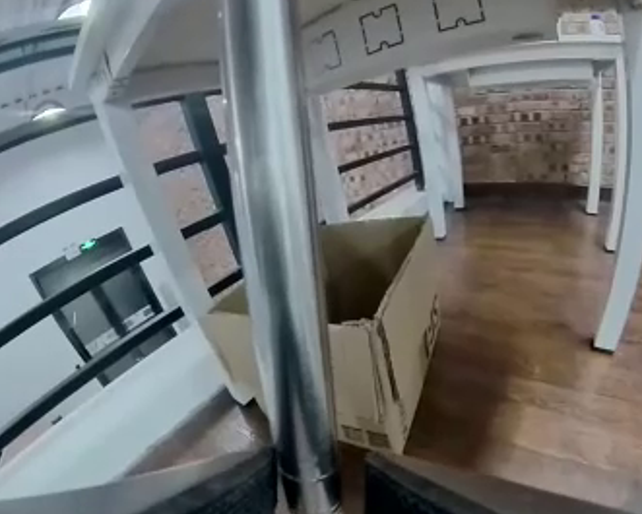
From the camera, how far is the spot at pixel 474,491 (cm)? It's roughly 5.4 centimeters from the lens.
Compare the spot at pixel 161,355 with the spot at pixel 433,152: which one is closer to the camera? That's the spot at pixel 161,355.
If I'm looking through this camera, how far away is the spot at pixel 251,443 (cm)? Somewhere near 49.7 centimeters.
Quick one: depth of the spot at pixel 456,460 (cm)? About 36.2 centimeters from the camera.
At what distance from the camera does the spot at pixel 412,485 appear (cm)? Its depth is about 6.0 centimeters.
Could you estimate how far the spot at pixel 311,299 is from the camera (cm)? It's roughly 8.0 centimeters from the lens.
